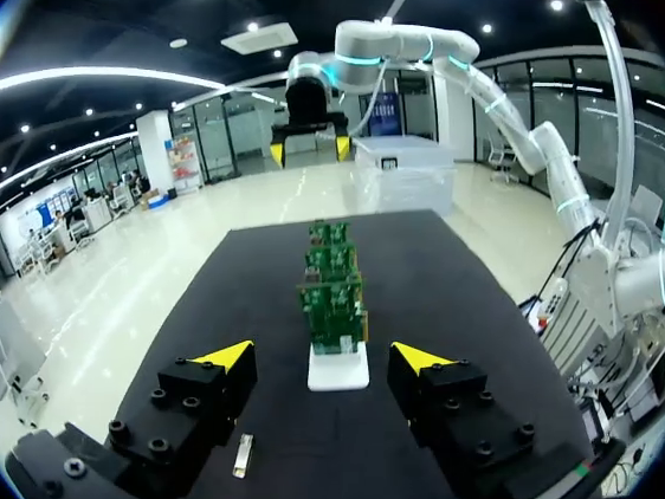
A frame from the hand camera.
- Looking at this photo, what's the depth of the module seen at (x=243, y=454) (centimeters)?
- 20.0 centimeters
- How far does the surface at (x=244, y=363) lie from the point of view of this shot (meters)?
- 0.093 meters
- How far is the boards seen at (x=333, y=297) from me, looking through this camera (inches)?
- 9.9 inches
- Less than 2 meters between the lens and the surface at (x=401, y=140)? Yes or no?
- No
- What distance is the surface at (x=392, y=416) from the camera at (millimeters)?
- 242 millimeters
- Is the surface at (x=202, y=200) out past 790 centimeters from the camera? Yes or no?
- No
